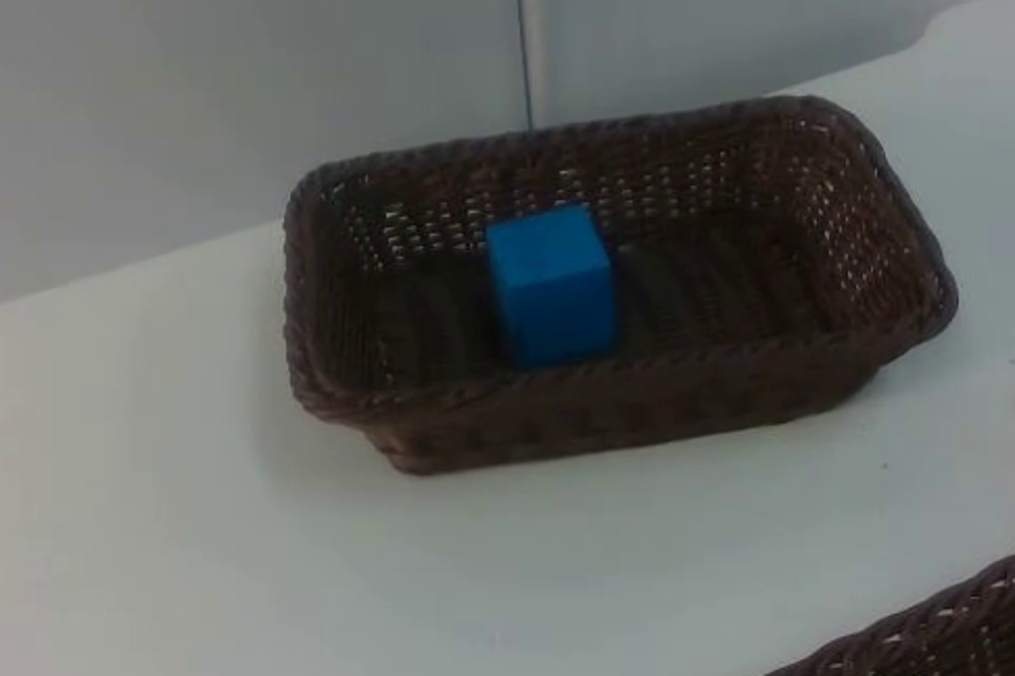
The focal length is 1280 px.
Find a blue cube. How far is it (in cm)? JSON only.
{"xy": [550, 257], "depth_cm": 59.2}
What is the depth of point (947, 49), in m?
0.813
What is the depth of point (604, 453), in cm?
60.1
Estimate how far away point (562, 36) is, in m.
0.745
